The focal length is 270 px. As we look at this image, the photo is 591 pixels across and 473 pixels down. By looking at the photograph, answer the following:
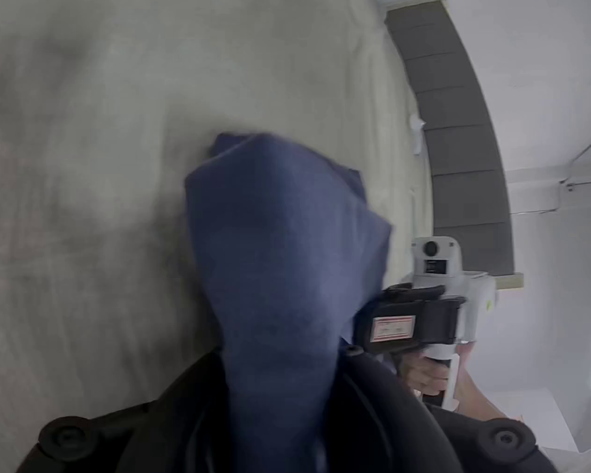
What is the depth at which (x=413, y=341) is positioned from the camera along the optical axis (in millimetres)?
175

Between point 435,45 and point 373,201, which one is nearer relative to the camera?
point 373,201

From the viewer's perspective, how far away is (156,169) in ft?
0.247

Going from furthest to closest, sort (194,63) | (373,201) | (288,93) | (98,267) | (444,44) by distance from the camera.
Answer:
1. (444,44)
2. (373,201)
3. (288,93)
4. (194,63)
5. (98,267)

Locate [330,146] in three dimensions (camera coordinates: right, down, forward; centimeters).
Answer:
(2.9, -7.1, 20.2)

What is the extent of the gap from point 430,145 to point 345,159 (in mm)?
702

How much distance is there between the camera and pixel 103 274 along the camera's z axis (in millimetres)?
62

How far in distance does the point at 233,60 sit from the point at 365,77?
0.287 m

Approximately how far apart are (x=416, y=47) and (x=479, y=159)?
1.641 ft

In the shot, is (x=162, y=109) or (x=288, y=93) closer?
(x=162, y=109)

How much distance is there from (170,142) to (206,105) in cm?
2.5

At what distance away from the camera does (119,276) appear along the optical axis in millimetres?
66

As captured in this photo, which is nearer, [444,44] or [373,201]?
[373,201]

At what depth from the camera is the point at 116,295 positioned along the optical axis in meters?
0.065

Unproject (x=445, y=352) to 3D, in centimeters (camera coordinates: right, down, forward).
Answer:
(15.5, 12.2, 23.1)

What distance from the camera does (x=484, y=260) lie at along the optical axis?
67.5 centimetres

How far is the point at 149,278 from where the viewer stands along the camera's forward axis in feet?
0.248

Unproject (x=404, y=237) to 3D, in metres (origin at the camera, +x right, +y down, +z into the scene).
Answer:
(0.230, 0.004, 0.532)

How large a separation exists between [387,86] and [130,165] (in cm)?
56.0

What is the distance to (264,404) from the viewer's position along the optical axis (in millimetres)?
74

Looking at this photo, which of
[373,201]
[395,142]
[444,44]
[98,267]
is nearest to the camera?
[98,267]

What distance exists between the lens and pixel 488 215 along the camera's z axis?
0.675m

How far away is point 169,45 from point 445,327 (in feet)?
0.772
